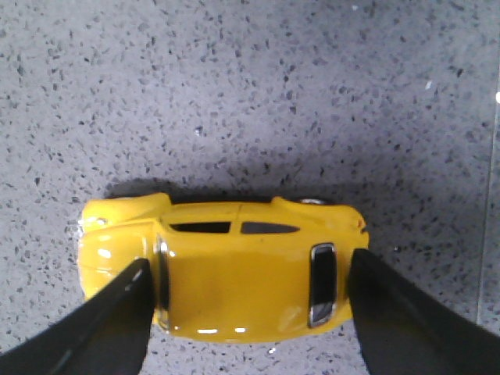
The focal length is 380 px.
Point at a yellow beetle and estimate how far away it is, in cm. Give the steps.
Pixel: (245, 271)
Edges: (78, 264), (347, 273)
Apparent size = √((347 − 78)² + (273 − 264)²) = 269 px
Actual size ≈ 8.5 cm
Distance = focal length × actual size / apparent size = 380 × 8.5 / 269 = 12.0 cm
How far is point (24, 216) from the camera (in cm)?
15.2
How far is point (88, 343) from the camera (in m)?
0.073
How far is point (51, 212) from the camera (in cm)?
15.1
